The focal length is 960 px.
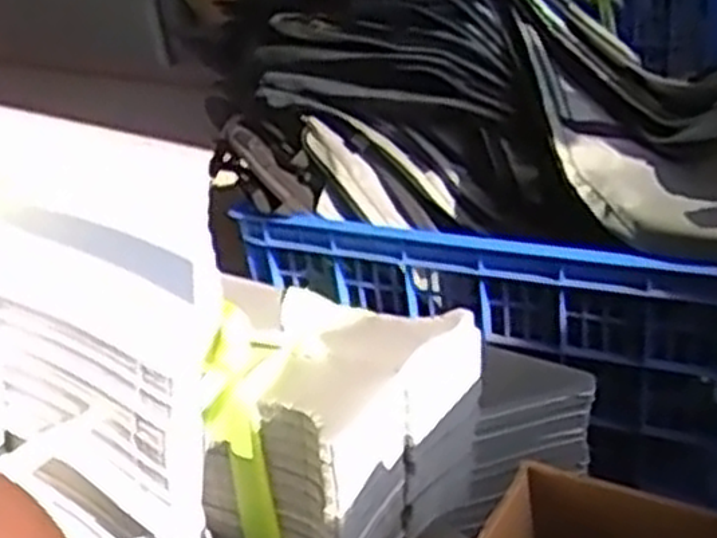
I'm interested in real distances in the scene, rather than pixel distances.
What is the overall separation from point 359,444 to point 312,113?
2.352 ft

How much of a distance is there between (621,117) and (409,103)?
1.044ft

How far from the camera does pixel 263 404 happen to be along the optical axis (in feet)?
2.842

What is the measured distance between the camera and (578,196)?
1.347 m

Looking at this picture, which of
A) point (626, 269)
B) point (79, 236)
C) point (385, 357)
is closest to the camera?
point (79, 236)

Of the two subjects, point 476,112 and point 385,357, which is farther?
point 476,112

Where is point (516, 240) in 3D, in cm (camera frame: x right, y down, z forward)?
(21.4, -3.7, 129.8)

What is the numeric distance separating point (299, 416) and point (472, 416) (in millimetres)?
251

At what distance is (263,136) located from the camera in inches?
59.78

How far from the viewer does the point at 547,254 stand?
1.300 m

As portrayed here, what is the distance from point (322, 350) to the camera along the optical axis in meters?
0.925

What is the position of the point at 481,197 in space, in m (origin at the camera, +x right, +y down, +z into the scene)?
(0.189, -0.107, 1.472)

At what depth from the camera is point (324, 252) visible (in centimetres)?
146.6

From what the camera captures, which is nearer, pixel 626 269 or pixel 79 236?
pixel 79 236

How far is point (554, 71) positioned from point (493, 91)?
0.424 feet

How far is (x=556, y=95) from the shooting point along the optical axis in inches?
57.67

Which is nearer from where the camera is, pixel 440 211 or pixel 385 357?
pixel 385 357

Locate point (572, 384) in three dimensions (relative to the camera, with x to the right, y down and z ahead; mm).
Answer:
(270, 145, 1187)

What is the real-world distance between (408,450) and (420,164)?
0.670 metres

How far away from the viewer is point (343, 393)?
889mm

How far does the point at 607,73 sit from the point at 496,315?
1.320 feet

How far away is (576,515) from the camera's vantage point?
32.23 inches

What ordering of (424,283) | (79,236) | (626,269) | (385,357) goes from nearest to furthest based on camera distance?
(79,236) < (385,357) < (626,269) < (424,283)
